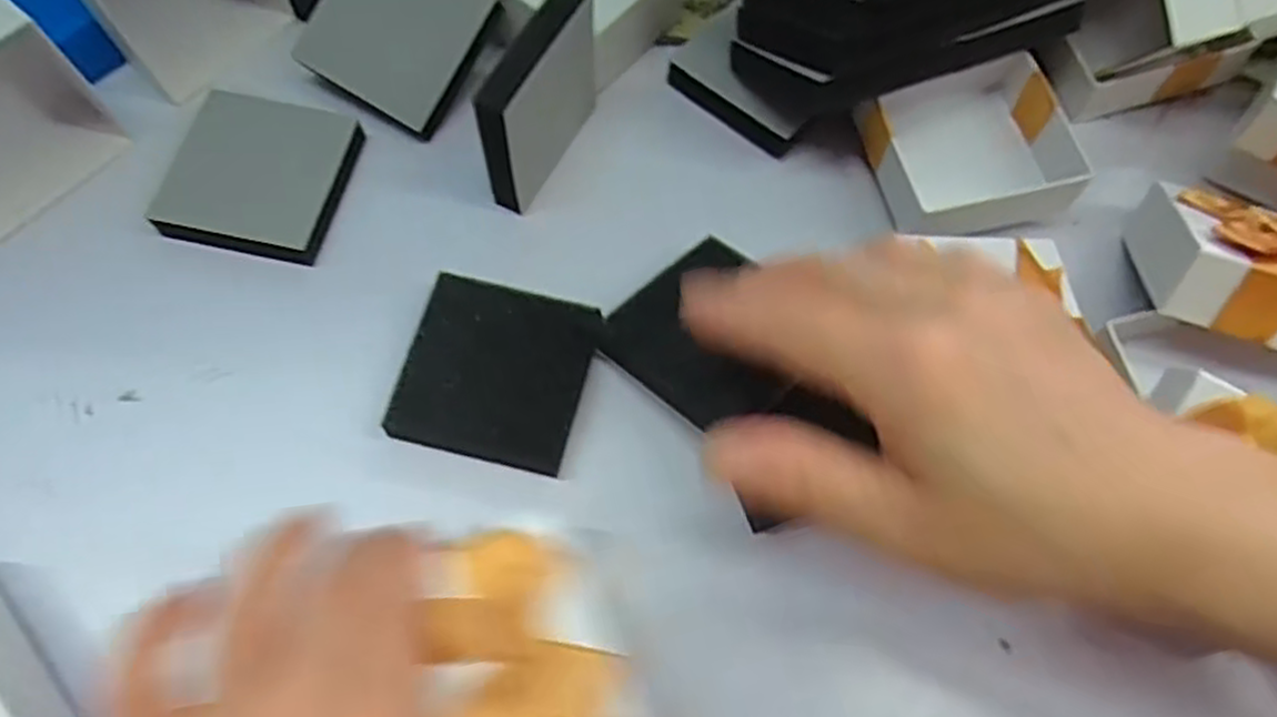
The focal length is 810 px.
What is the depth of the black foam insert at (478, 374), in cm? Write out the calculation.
Edges: (407, 351), (582, 395)
True size ≈ 6.7 cm
Apparent size = √((582 - 407)² + (395 - 351)²) = 180 px
Depth = focal length × true size / apparent size = 810 × 6.7 / 180 = 30.1 cm
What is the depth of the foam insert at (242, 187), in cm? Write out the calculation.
Edges: (173, 158), (343, 194)
True size ≈ 7.1 cm
Apparent size = √((343 - 173)² + (194 - 158)²) = 174 px
Depth = focal length × true size / apparent size = 810 × 7.1 / 174 = 33.1 cm
